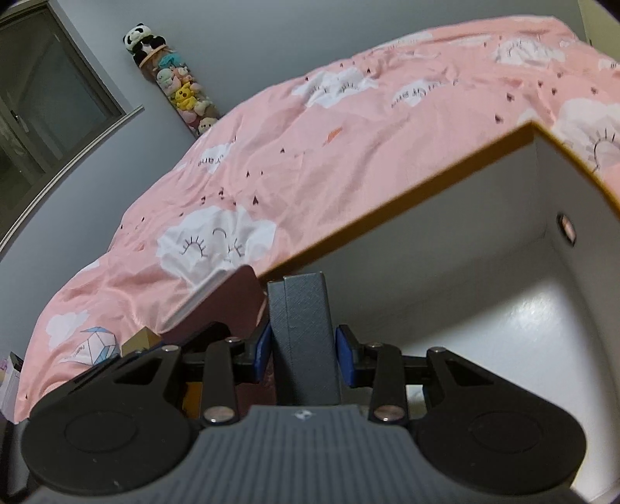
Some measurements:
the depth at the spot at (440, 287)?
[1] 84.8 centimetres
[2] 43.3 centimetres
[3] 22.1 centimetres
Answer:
3
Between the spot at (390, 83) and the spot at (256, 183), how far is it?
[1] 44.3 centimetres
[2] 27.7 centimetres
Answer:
1
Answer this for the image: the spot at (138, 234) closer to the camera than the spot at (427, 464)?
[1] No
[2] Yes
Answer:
1
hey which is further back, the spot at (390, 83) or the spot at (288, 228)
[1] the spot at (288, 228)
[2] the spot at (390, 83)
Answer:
2
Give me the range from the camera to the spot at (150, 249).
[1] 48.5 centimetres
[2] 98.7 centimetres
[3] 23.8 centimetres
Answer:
1
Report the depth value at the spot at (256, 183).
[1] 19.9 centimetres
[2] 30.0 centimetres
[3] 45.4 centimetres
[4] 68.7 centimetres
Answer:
3
